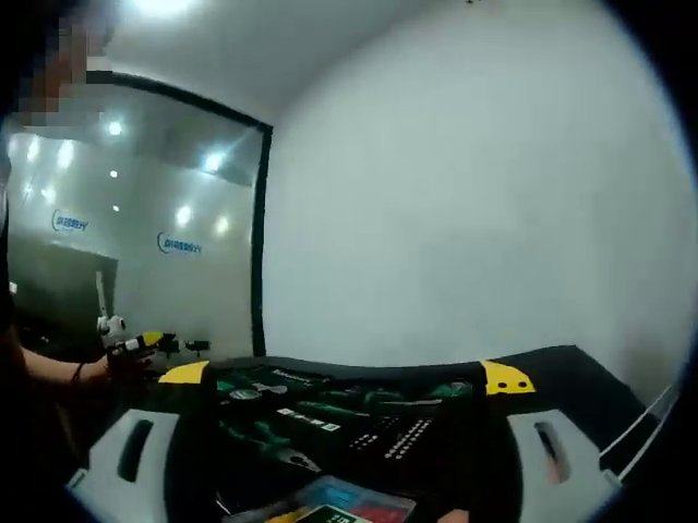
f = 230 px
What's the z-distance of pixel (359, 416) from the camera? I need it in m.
0.229 m.
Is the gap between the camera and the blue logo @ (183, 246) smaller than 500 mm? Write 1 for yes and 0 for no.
0
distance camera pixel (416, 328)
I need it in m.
0.610 m.
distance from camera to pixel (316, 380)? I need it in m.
The depth is 0.416 m.
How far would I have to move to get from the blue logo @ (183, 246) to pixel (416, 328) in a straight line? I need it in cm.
Roughly 105.3 cm.
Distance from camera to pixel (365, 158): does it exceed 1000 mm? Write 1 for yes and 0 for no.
0
